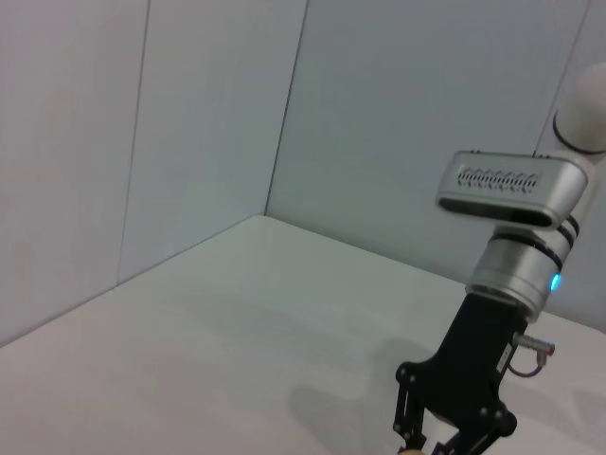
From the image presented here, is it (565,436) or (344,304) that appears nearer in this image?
(565,436)

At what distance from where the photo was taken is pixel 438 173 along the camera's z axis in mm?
891

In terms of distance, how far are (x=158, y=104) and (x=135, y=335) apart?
241 millimetres

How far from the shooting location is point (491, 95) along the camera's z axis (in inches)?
32.83

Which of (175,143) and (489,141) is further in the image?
(489,141)

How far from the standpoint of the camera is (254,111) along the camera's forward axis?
32.50 inches

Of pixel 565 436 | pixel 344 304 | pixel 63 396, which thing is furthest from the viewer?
pixel 344 304

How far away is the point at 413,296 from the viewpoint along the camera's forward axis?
2.748ft

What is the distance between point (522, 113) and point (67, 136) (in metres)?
0.618

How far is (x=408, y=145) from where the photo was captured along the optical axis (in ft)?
2.932

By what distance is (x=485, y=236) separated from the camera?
895mm

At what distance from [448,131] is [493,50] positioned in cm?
12.6

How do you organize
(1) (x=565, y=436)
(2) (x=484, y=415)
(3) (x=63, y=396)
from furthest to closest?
(1) (x=565, y=436) > (3) (x=63, y=396) > (2) (x=484, y=415)

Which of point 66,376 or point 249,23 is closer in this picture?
point 66,376

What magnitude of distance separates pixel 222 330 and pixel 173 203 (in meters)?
0.174

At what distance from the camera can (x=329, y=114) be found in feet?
3.032

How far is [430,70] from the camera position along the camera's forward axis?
33.59 inches

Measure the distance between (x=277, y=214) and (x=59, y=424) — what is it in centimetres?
59.6

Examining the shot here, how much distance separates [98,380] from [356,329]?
12.35 inches

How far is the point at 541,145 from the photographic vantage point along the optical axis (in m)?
0.835

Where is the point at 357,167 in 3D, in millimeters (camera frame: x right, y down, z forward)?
(98, -102, 933)

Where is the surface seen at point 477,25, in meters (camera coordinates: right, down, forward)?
(0.254, -0.288, 0.817)

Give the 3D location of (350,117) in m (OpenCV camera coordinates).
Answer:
(0.086, -0.179, 0.913)
